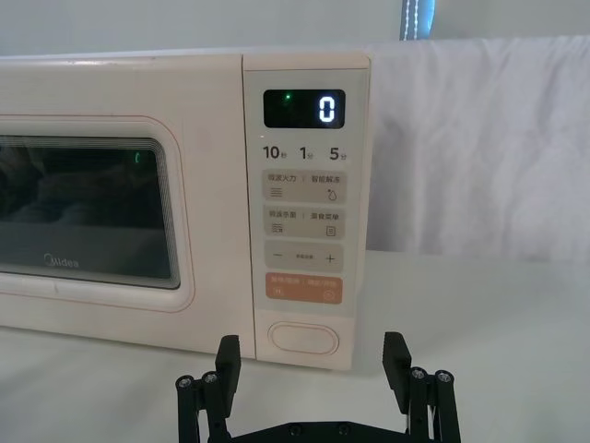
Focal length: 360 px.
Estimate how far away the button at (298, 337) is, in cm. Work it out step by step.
Real size ≈ 5.7 cm
Opposite edges: (268, 334), (337, 342)
Size in pixels = sqrt((337 - 268)^2 + (342 - 334)^2) = 69 px
Depth = focal length * real size / size in pixels = 360 * 5.7 / 69 = 29.7 cm
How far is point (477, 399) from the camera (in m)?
0.288
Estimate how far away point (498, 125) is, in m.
0.542
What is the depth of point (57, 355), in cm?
33.0
